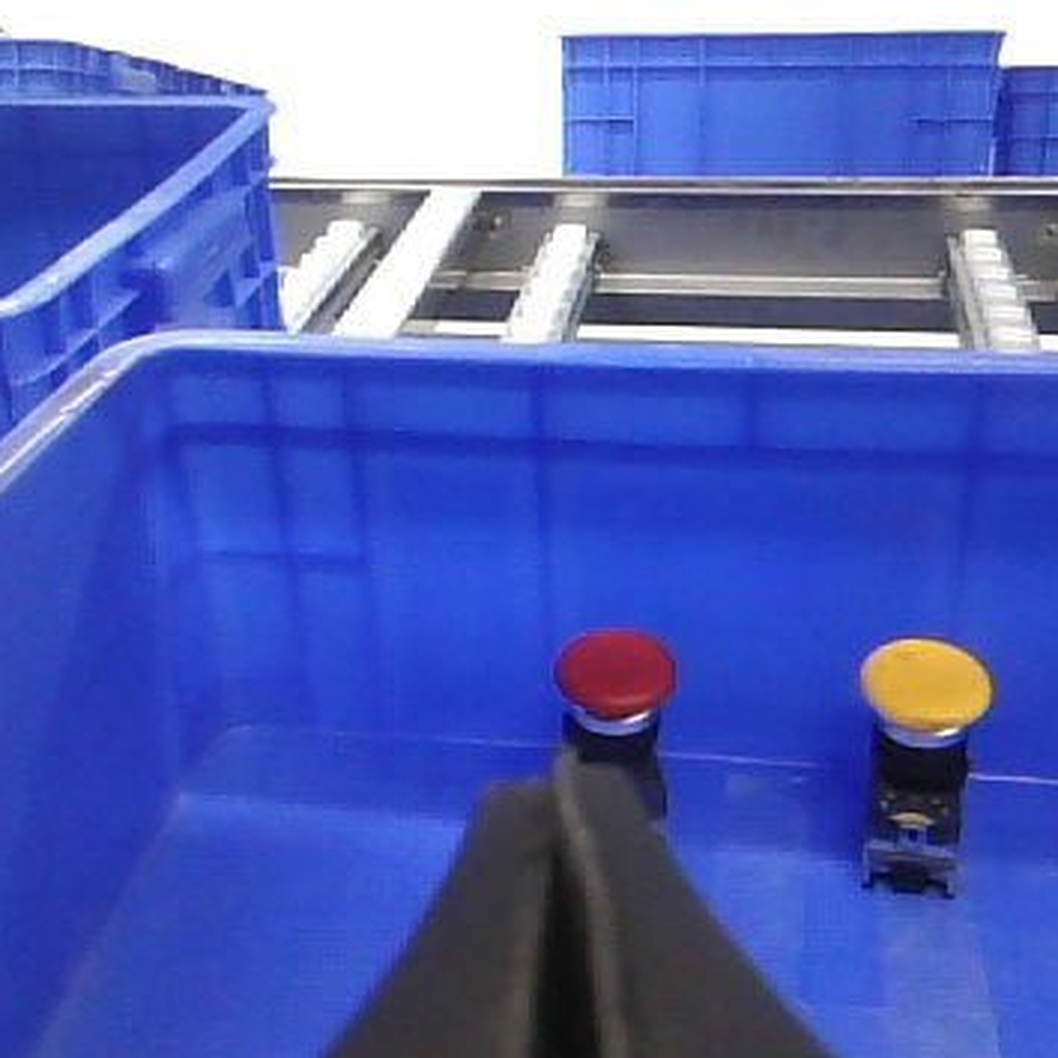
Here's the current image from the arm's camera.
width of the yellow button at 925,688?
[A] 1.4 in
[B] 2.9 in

A

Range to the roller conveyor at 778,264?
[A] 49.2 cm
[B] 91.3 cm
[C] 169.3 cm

B

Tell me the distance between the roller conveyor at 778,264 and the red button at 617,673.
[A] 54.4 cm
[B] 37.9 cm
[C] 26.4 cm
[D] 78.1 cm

A

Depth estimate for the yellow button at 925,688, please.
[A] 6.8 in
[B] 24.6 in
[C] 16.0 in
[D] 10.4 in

C

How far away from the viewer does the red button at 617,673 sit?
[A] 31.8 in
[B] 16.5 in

B

